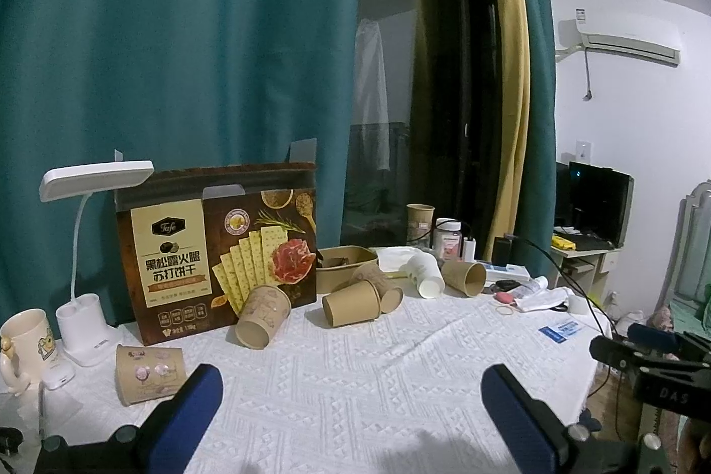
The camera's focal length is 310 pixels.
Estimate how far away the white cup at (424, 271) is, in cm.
68.5
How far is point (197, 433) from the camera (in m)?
0.086
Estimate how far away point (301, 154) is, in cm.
55.8
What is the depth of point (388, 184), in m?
1.495
